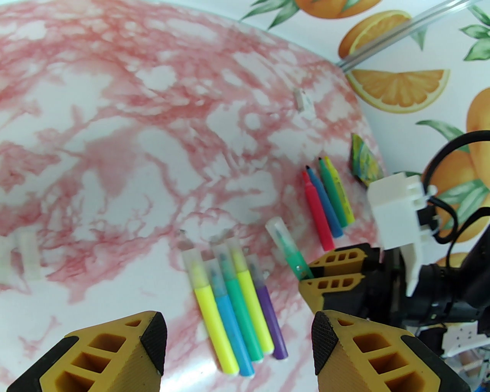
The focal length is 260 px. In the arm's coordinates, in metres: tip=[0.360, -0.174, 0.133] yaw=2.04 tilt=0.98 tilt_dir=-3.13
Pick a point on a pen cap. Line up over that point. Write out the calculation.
Pen cap: pixel (193, 260)
Going straight down, the gripper lands at: (138, 301)
Offset right in the picture ≈ 0.048 m
Offset up in the picture ≈ 0.040 m
Picture right, in the arm's axes = (cos(yaw), sin(yaw)) = (cos(2.04), sin(2.04)) = (-0.452, 0.892)
Picture up, in the arm's axes = (-sin(yaw), cos(yaw)) = (-0.892, -0.452)
Move = offset right × picture right + offset up × picture up = 0.048 × (-0.452, 0.892) + 0.040 × (-0.892, -0.452) = (-0.057, 0.025) m
Goal = tip + move = (0.360, -0.174) + (-0.057, 0.025) = (0.303, -0.149) m
Distance to move = √((-0.057)² + 0.025²) = 0.062 m
Lined up before the move (within 0.02 m)? 0.062 ≥ 0.02, so no
